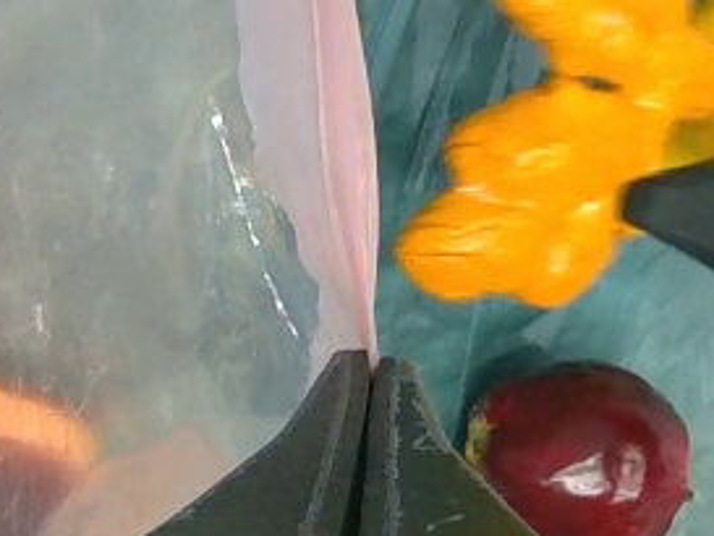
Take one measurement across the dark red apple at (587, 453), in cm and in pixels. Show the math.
True span ≈ 8.2 cm
Edge pixels: (514, 380), (666, 531)
Span in pixels = √((666 − 514)² + (531 − 380)²) = 214 px
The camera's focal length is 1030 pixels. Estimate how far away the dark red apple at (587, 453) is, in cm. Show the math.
Depth = focal length × true span ÷ span in pixels = 1030 × 8.2 ÷ 214 = 39.5 cm
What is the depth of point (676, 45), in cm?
31.2
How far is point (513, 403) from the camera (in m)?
0.389
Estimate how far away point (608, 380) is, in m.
0.395
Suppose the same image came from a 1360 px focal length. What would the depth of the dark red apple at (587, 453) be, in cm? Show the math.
Depth = focal length × true span ÷ span in pixels = 1360 × 8.2 ÷ 214 = 52.1 cm
